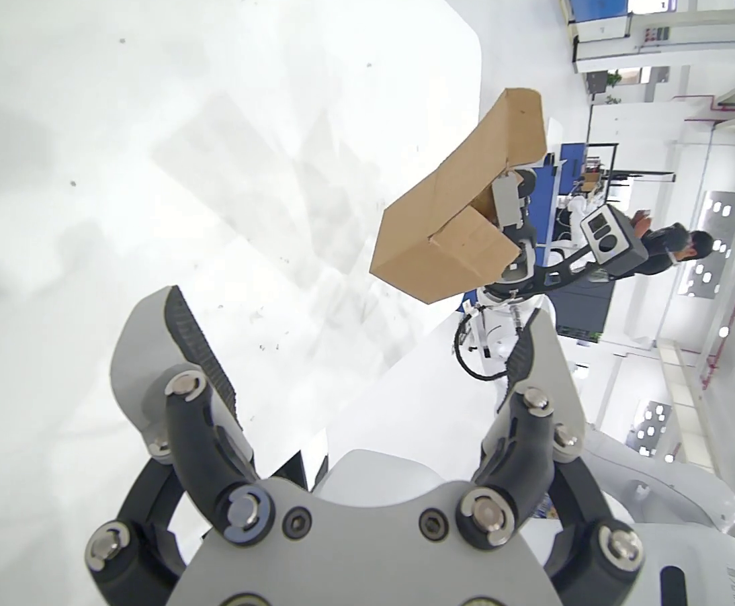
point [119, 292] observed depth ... 20.9 cm
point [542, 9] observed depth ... 351.4 cm
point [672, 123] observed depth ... 489.3 cm
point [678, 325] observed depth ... 543.2 cm
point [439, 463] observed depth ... 363.3 cm
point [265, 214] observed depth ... 29.6 cm
